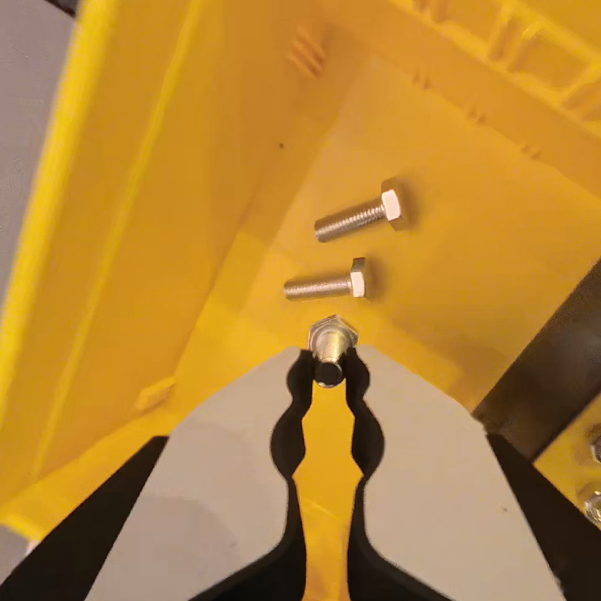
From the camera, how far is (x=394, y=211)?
183 mm

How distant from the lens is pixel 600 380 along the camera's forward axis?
0.393 feet

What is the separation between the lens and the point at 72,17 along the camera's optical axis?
0.23 meters

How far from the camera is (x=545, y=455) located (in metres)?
0.20

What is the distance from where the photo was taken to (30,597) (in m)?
0.06

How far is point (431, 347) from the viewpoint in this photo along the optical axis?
20.4 centimetres

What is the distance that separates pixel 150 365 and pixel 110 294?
0.06 m

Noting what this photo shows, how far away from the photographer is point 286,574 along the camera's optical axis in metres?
0.06

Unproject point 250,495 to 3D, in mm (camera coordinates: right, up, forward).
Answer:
(-8, -34, 76)

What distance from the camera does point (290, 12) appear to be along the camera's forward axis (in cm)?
16.9

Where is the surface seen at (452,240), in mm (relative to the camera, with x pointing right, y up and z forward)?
(62, 21, 195)

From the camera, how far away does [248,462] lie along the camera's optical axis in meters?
0.08

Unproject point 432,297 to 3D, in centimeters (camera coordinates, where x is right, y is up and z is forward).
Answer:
(5.6, -0.2, 20.1)
